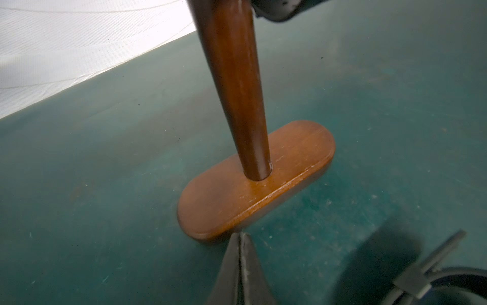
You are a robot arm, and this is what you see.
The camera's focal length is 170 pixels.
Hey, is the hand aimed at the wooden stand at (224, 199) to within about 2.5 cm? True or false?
True
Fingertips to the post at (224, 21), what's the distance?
9.6 cm
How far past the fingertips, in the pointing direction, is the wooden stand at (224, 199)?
2.4 cm
